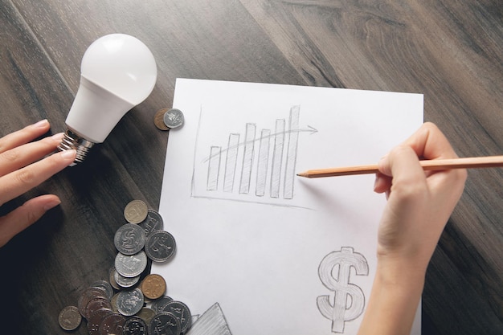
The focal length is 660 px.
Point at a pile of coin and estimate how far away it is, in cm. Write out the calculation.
Location: (168, 119)
Endpoints: (153, 120), (183, 116)
Size in the image = sqrt((183 - 153)**2 + (120 - 116)**2) = 30 px
Real size ~ 2.6 cm
Distance = focal length * real size / size in the image = 660 * 2.6 / 30 = 57.2 cm
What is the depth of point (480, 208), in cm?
54.7
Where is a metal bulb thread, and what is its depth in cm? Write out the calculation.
Location: (75, 145)
Endpoints: (63, 136), (87, 153)
Size in the image = sqrt((87 - 63)**2 + (153 - 136)**2) = 29 px
Real size ~ 2.5 cm
Distance = focal length * real size / size in the image = 660 * 2.5 / 29 = 56.9 cm
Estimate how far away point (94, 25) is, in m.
0.579
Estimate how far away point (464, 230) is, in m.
0.545
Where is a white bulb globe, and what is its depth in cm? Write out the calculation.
Location: (108, 88)
Endpoints: (76, 161), (136, 38)
Size in the image = sqrt((136 - 76)**2 + (161 - 38)**2) = 137 px
Real size ~ 10.8 cm
Distance = focal length * real size / size in the image = 660 * 10.8 / 137 = 52.0 cm
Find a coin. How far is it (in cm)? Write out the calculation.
Location: (130, 263)
Endpoints: (115, 267), (146, 261)
Size in the image = sqrt((146 - 115)**2 + (267 - 261)**2) = 32 px
Real size ~ 2.7 cm
Distance = focal length * real size / size in the image = 660 * 2.7 / 32 = 55.7 cm
